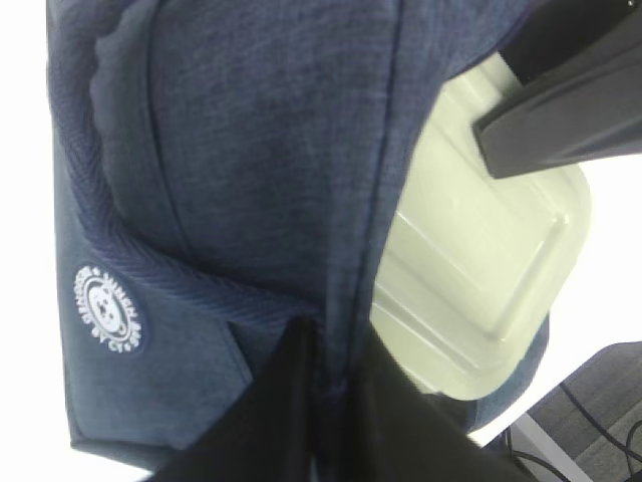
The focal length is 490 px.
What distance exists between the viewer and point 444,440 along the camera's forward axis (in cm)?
7.1

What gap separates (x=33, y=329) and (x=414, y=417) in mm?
272

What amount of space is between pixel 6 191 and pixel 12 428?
131 millimetres

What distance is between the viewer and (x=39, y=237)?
0.930 ft

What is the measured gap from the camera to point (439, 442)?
0.070 metres

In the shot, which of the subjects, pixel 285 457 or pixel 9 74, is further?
pixel 9 74

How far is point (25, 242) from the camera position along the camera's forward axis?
0.923 feet

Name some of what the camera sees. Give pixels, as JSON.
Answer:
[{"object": "round white logo", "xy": [108, 308]}]

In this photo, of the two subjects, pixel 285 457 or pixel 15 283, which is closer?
pixel 285 457

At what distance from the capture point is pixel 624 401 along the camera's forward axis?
134.2 cm

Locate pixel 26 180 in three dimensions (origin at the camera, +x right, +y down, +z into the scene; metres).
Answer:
(-0.167, -0.025, 0.282)

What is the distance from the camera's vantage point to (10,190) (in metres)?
0.280

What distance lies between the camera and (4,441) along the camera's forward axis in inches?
10.75

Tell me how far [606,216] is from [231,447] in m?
0.385

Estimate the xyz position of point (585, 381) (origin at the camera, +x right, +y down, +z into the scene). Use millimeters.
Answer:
(696, 411, 1311)

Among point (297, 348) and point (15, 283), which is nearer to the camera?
point (297, 348)

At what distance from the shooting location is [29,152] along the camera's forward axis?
28.3 centimetres

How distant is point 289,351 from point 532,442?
0.945 metres
